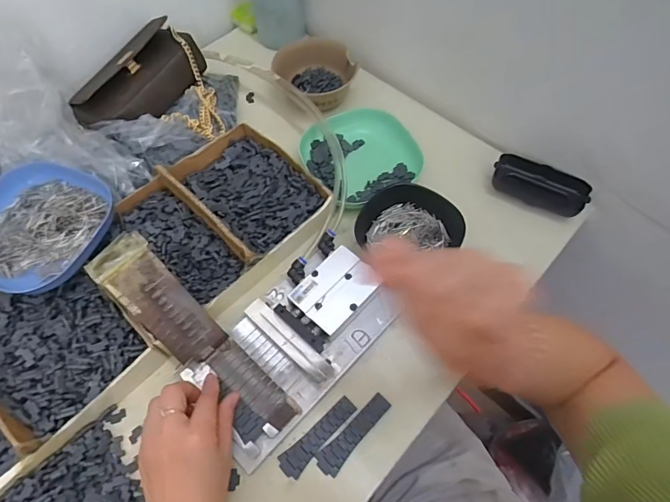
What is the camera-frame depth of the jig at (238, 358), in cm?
41.0
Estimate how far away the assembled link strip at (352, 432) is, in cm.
40.1
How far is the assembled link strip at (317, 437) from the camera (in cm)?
40.2
